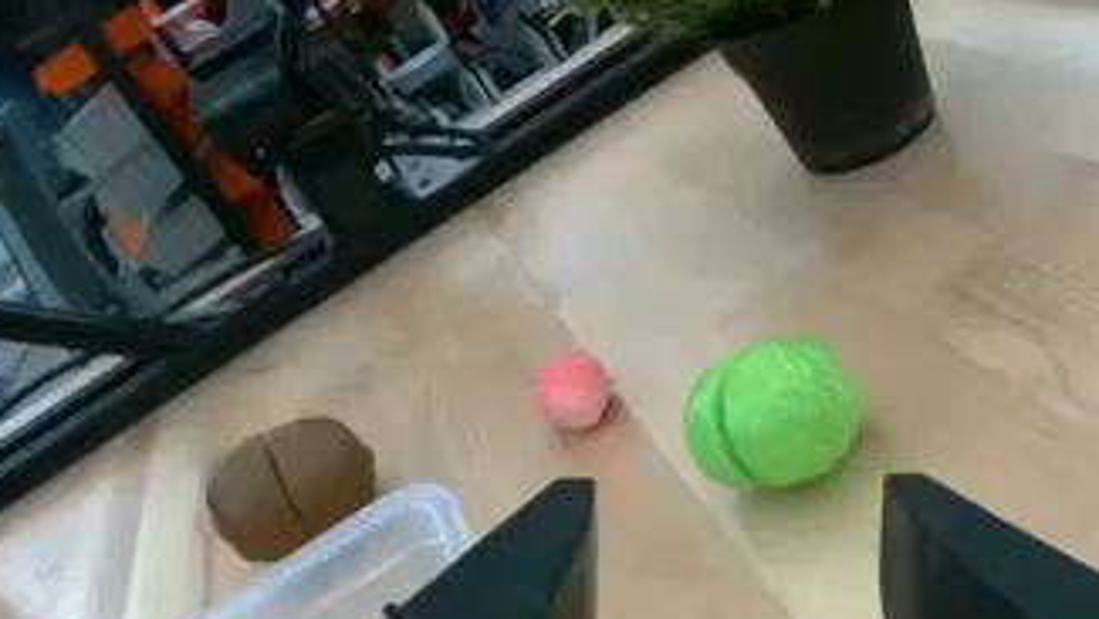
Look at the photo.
Prompt: Was the camera aimed too far left to have the brown oval toy fruit at pixel (292, 482) centred?
Response: No.

Prompt: Passing an item from the spot of the green ball to the spot of the brown oval toy fruit at pixel (292, 482), which image direction does it move: right or left?
Response: Left.

Prompt: Gust hitting the green ball on its outward-facing side: would it move left or right in the photo?
Response: Left.

